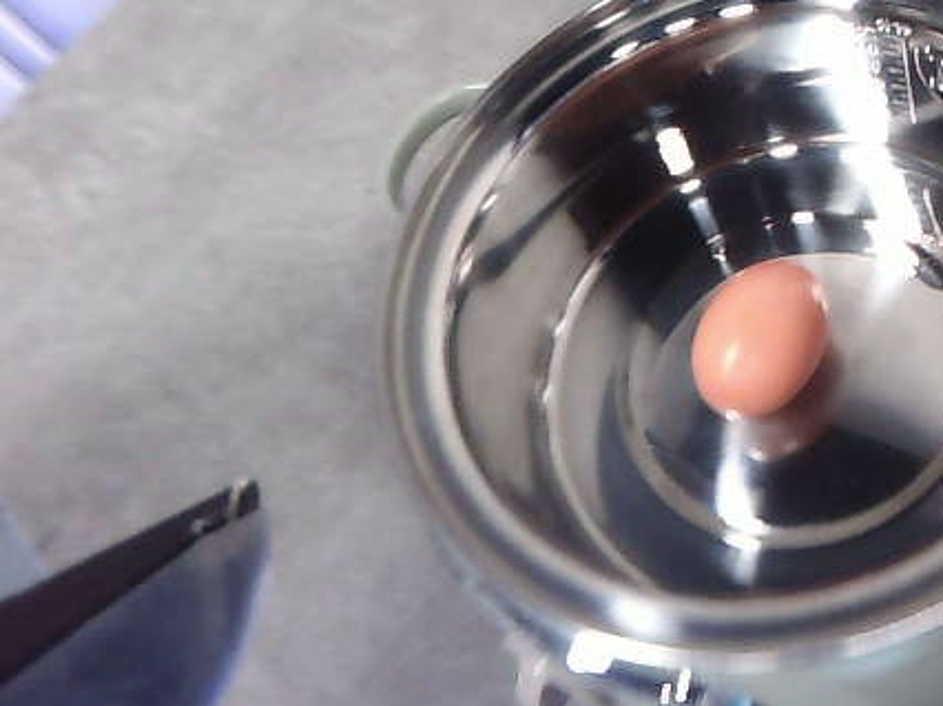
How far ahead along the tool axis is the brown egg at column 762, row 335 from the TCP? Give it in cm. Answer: 19.0 cm.
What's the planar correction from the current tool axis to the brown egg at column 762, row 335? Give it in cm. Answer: Right by 4.8 cm and down by 5.3 cm.
